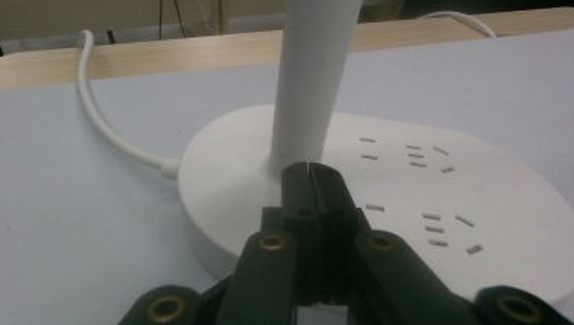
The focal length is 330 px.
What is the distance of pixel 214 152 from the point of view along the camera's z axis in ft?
0.50

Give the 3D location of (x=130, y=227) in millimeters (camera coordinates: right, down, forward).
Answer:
(-75, 31, 153)

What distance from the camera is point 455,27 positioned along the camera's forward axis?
0.43 metres

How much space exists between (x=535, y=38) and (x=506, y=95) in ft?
0.53

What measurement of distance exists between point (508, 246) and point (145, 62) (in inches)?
11.71

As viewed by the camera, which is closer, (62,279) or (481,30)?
(62,279)

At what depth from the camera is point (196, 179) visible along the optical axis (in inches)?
5.46

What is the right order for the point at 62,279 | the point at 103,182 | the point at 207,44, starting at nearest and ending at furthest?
the point at 62,279 < the point at 103,182 < the point at 207,44

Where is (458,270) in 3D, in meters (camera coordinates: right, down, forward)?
(0.064, 0.040, 0.123)

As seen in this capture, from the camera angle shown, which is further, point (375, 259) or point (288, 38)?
point (288, 38)

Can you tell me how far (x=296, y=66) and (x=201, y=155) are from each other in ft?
0.22

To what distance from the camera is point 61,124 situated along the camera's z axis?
196mm

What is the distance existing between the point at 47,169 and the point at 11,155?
25 mm

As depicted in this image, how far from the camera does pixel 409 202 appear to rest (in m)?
0.14

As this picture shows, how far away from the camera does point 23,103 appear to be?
20.6 centimetres

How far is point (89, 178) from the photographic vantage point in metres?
0.17

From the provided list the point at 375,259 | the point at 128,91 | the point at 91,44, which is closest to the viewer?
the point at 375,259

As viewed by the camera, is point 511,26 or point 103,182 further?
point 511,26

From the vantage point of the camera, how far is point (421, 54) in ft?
1.03

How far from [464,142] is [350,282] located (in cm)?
13.8

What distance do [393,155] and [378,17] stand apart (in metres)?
1.64

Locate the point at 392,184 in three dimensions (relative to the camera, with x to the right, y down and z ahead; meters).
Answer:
(0.048, 0.010, 0.150)

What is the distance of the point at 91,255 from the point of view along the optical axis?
0.14m
